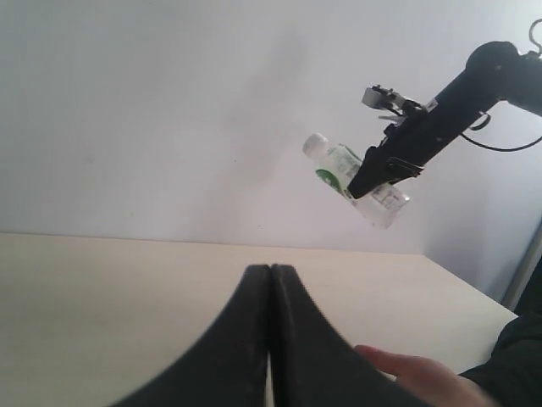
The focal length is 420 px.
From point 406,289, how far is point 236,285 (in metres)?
0.364

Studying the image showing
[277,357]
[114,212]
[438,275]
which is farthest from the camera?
[438,275]

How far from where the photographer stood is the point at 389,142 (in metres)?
0.515

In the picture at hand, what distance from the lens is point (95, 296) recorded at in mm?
530

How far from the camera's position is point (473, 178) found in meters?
0.982

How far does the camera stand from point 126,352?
453mm

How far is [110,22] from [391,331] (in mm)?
617

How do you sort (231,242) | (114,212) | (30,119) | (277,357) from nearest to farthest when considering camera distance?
(277,357), (30,119), (114,212), (231,242)

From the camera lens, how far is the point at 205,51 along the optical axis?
0.649 metres

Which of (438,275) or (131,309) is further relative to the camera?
(438,275)

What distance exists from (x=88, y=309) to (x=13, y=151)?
0.261m

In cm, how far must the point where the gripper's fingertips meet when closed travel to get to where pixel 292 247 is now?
75.1

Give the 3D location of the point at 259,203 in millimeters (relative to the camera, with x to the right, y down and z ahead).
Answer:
(-19, 35, 790)

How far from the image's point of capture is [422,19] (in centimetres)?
78.2

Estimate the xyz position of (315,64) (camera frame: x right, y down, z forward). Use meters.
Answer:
(0.080, -0.210, 0.730)

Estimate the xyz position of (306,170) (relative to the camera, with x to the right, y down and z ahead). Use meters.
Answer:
(0.071, -0.027, 0.804)

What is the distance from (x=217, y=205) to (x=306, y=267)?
0.208 m

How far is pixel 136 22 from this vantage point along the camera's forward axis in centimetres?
59.8

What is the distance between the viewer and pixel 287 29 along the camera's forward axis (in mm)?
687

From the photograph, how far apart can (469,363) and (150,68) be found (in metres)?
0.650

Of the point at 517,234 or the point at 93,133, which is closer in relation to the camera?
the point at 93,133

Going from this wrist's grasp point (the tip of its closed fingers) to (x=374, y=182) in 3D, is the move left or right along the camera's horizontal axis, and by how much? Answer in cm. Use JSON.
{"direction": "right", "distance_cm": 13.3}

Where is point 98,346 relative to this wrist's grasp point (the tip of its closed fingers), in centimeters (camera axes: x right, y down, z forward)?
(-18.4, 14.1, 33.0)

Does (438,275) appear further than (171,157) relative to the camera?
Yes

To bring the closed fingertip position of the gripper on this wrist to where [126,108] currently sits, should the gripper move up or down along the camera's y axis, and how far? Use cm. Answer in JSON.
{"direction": "up", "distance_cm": 14.7}

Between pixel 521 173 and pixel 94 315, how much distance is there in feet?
3.319

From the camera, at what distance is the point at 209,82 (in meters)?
0.670
